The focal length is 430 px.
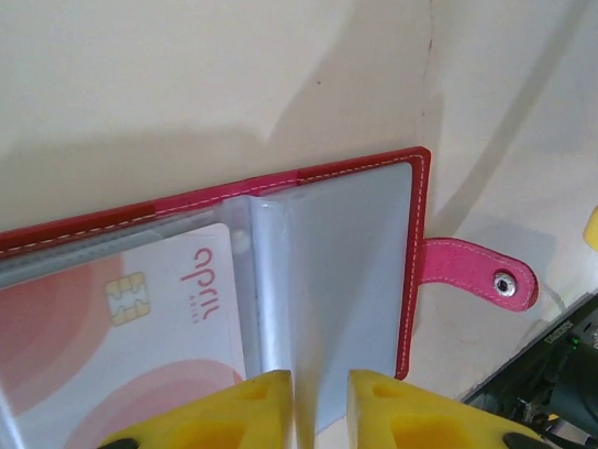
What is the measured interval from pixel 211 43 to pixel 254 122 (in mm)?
22

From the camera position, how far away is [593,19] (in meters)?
0.22

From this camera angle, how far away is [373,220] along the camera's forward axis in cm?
14.1

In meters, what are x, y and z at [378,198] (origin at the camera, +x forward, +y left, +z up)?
(0.141, -0.026, 0.008)

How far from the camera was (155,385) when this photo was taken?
0.11 m

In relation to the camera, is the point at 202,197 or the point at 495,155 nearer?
the point at 202,197

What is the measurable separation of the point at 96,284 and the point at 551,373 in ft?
1.10

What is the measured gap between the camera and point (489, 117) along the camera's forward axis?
0.18m

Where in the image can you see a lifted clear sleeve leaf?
[334,264]

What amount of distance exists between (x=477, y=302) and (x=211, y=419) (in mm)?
197

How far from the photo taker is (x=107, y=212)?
0.10 m

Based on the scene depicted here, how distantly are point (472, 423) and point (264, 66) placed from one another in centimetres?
9.2

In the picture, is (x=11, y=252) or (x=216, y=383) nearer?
(x=11, y=252)

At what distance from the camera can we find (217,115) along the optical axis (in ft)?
0.35

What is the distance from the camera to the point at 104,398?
10.2 centimetres

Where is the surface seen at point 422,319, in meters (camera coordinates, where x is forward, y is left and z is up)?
(0.199, -0.058, -0.044)

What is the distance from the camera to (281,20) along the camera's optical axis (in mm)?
110

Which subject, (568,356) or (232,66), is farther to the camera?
(568,356)
